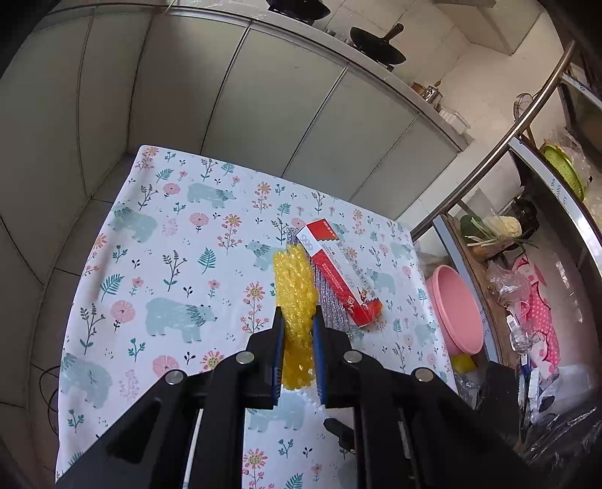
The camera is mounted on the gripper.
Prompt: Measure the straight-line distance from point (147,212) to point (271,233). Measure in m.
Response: 0.156

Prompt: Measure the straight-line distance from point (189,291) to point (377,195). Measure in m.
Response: 1.200

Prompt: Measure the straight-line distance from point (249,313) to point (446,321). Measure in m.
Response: 0.357

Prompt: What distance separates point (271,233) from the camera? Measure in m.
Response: 0.291

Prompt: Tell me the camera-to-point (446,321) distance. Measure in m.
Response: 0.357

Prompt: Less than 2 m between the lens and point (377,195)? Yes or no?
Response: yes

